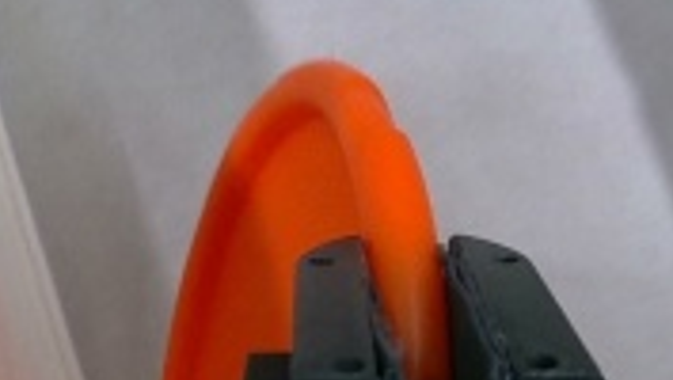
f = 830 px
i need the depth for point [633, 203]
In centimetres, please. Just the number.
29.3
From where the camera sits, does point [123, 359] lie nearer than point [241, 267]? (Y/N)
N
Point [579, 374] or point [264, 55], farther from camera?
point [264, 55]
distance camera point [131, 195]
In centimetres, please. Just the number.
26.4
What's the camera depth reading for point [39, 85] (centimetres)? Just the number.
26.4
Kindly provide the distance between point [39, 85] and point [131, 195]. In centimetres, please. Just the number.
4.5
